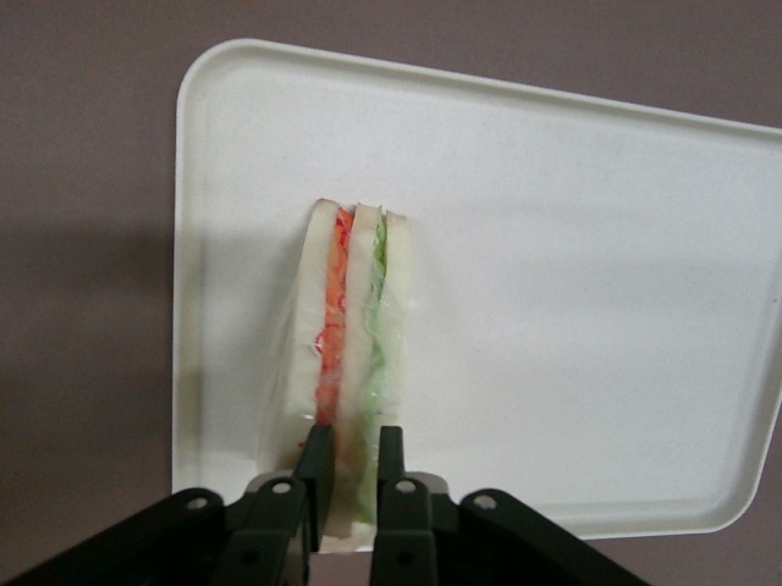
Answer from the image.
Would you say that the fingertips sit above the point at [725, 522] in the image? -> Yes.
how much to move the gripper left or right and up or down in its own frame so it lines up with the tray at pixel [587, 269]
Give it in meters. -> 0.127 m to the right and 0.050 m up.
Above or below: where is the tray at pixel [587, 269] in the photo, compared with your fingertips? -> Above.
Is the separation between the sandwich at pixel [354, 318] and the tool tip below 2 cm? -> No.
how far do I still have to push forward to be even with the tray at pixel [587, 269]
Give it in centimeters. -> 12.5 cm.
